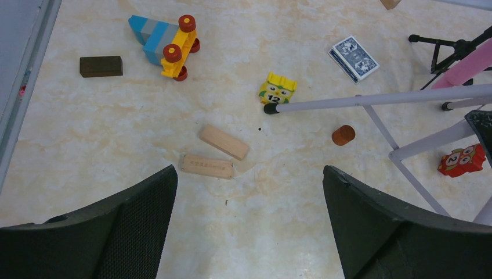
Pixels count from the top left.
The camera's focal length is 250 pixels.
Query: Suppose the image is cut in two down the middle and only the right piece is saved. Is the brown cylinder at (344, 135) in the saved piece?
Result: yes
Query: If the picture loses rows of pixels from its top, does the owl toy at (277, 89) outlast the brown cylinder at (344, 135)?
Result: no
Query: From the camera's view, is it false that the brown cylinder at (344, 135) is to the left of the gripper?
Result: yes
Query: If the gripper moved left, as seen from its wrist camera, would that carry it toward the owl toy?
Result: no
